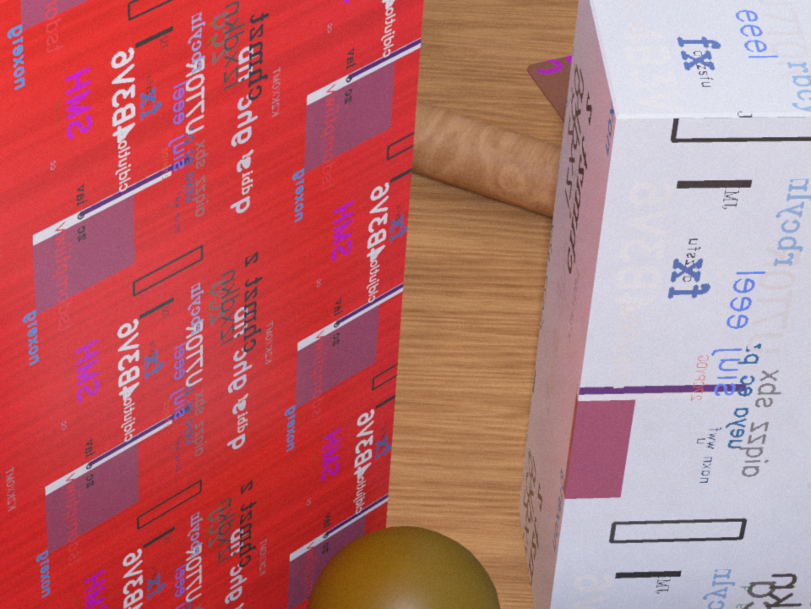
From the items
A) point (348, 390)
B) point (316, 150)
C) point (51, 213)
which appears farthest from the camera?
point (348, 390)

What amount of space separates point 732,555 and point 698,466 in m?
0.04

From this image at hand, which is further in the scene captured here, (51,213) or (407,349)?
(407,349)

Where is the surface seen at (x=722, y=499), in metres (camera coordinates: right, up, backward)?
(0.090, -0.055, -0.778)

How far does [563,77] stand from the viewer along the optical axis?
1032 mm

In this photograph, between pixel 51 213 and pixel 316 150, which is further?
pixel 316 150

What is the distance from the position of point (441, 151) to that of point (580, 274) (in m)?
0.23

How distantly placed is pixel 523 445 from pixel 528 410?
0.02 m

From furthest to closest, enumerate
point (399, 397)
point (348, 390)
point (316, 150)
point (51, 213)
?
1. point (399, 397)
2. point (348, 390)
3. point (316, 150)
4. point (51, 213)

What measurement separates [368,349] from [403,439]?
5.44 inches

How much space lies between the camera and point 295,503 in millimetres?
770

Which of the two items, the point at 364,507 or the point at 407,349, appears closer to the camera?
the point at 364,507

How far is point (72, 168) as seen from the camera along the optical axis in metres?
0.62

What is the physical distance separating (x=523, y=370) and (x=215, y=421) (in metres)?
0.21

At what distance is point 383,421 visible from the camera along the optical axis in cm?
77.9

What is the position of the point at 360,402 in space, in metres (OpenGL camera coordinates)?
(-0.013, -0.027, -0.765)

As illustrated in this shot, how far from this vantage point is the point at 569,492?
0.77 m

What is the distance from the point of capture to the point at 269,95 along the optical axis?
2.166ft

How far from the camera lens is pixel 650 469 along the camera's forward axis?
2.518 feet

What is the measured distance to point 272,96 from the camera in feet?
2.17

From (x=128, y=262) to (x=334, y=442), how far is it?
12.8cm

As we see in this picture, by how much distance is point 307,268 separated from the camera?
71.1 centimetres

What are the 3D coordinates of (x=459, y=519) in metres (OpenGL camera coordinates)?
(0.017, -0.068, -0.862)
